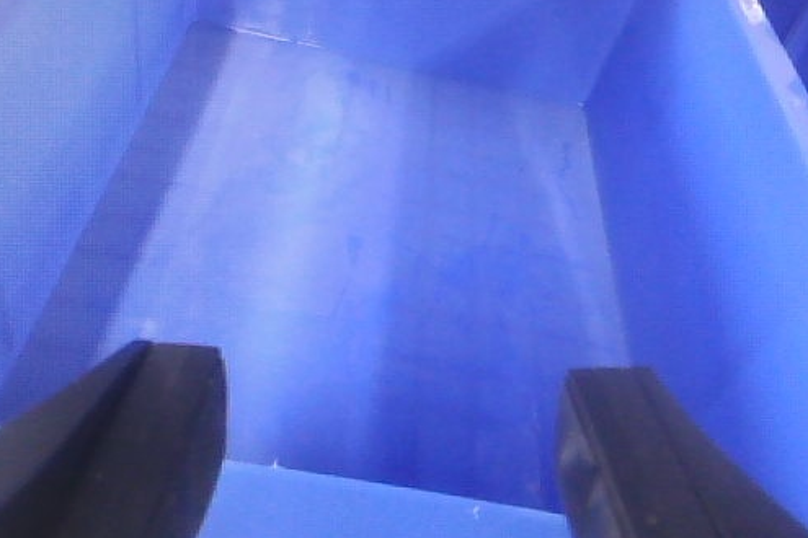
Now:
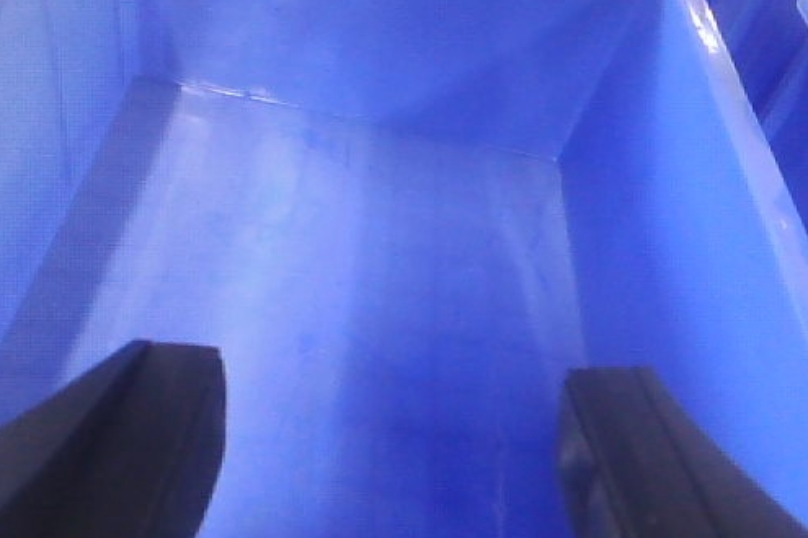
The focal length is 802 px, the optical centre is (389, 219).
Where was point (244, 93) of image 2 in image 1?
[292, 39]
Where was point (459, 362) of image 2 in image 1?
[494, 271]
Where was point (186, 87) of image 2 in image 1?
[240, 31]
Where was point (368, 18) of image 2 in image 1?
out of view
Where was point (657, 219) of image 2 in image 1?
[678, 132]
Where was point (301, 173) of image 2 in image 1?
[345, 110]
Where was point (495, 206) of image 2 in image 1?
[525, 143]
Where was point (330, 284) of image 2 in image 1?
[375, 202]
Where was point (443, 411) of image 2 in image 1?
[480, 310]
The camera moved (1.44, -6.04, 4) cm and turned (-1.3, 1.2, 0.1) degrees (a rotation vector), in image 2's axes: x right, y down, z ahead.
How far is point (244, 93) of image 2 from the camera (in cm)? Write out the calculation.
Same point in image 1: (292, 39)
Lens distortion: small
Corrected for the turn = (292, 39) rotated by (1.3, -1.2, -0.1) degrees = (274, 19)
Parallax in y = 19 - 93 = -74 px
Pixels from centre = 19 - 219 = -200 px
Depth = (focal length * move down - pixels from centre * move ahead) / parallax = (802 * (-6.04) - (-200) * 4) / (-74) = (-4844.08 - (-800)) / (-74) = -4044.08 / (-74) = 54.6 cm
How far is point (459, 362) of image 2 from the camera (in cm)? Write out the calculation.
Same point in image 1: (494, 271)
Lens distortion: small
Corrected for the turn = (494, 271) rotated by (1.3, -1.2, -0.1) degrees = (477, 252)
Parallax in y = 252 - 362 = -110 px
Pixels from centre = 252 - 219 = 33 px
Depth = (focal length * move down - pixels from centre * move ahead) / parallax = (802 * (-6.04) - 33 * 4) / (-110) = (-4844.08 - 132) / (-110) = -4976.08 / (-110) = 45.2 cm
